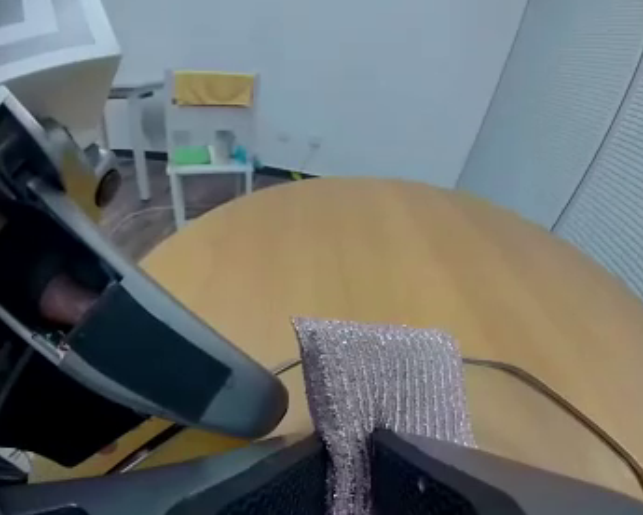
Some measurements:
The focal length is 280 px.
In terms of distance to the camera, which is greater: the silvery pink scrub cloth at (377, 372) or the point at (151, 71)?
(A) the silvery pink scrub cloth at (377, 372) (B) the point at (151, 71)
(B)
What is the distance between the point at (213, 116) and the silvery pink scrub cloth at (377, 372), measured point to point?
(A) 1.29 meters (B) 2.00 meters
(A)
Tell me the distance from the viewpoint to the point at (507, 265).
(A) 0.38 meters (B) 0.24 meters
(A)
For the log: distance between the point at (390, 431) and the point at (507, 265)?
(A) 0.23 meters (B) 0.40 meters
(B)
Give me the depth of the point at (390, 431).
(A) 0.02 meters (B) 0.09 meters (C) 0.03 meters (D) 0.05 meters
(B)
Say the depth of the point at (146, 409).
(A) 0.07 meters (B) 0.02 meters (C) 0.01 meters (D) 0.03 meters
(A)
